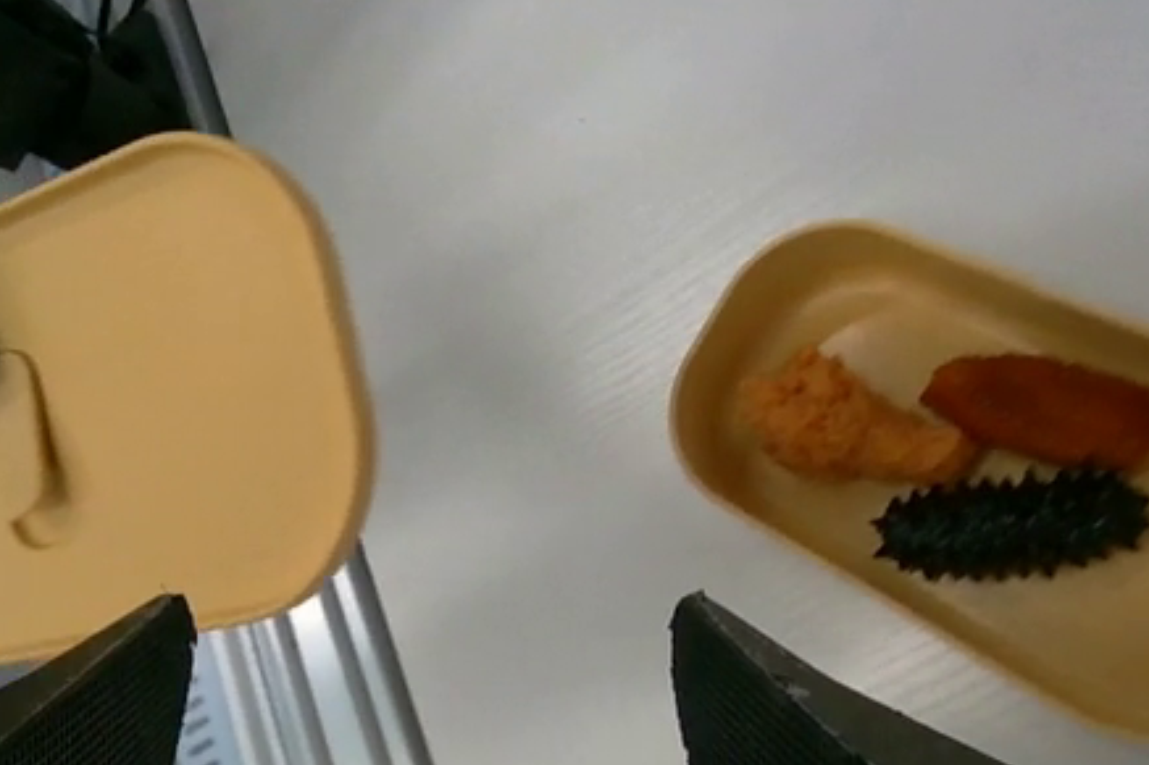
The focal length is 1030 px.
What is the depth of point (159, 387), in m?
0.217
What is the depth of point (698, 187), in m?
0.405
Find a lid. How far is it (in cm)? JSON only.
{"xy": [166, 424], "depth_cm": 21.7}
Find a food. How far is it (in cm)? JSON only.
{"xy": [1037, 406], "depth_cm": 30.5}
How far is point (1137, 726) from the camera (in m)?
0.270
